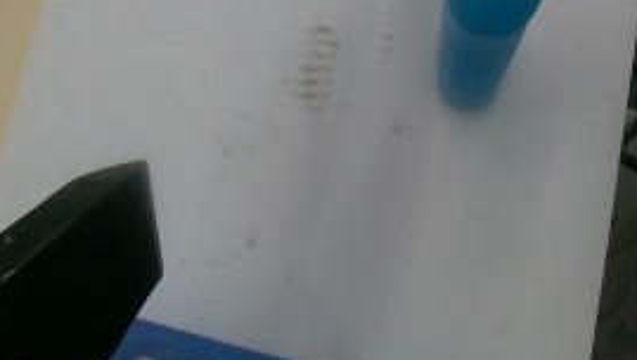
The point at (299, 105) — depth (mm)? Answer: 414 millimeters from the camera.
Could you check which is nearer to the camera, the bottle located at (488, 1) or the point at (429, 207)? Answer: The bottle located at (488, 1) is nearer the lens.
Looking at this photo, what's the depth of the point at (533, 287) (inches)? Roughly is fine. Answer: The point at (533, 287) sits about 14 inches away.
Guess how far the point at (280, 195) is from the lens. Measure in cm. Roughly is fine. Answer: About 41 centimeters.
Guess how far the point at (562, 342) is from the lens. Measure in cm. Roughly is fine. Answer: Approximately 35 centimeters.
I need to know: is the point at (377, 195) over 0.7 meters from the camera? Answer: no
